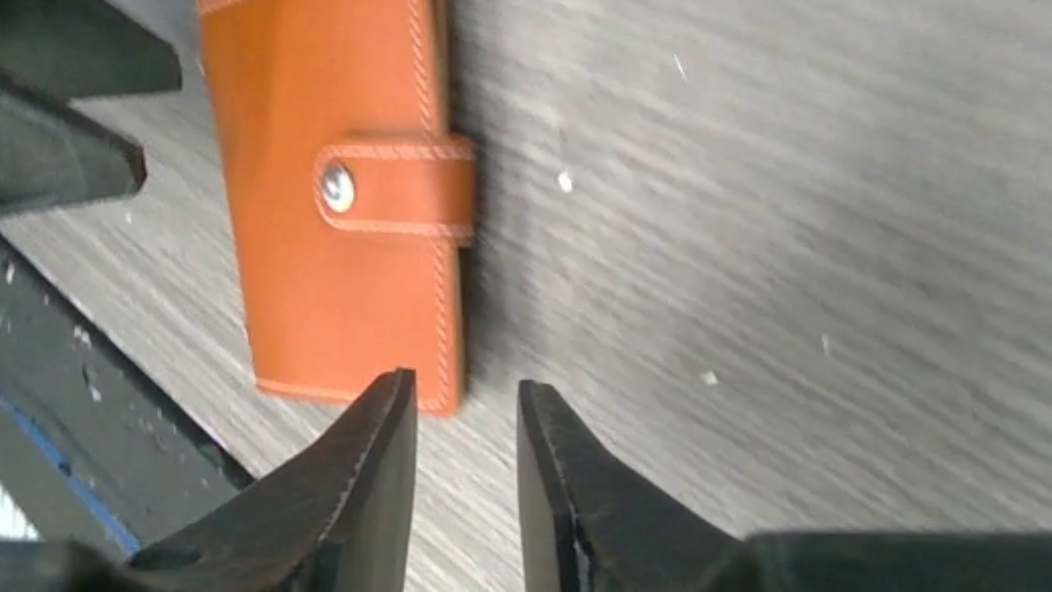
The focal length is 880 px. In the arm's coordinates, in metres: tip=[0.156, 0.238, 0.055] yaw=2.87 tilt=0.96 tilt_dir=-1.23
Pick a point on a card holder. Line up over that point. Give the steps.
Card holder: at (332, 245)
Where the gripper would land: (597, 355)
Offset right in the picture ≈ -0.063 m
Offset up in the picture ≈ 0.021 m
Picture right, in the arm's axes = (cos(yaw), sin(yaw)) = (cos(2.87), sin(2.87)) = (-0.963, 0.268)
Picture up, in the arm's axes = (-sin(yaw), cos(yaw)) = (-0.268, -0.963)
Move = offset right × picture right + offset up × picture up = -0.063 × (-0.963, 0.268) + 0.021 × (-0.268, -0.963) = (0.055, -0.037) m
New position = tip + move = (0.156, 0.238) + (0.055, -0.037) = (0.211, 0.201) m
Length of the move = √(0.055² + (-0.037)²) = 0.066 m
Lined up before moving (within 0.02 m)? 0.066 ≥ 0.02, so no
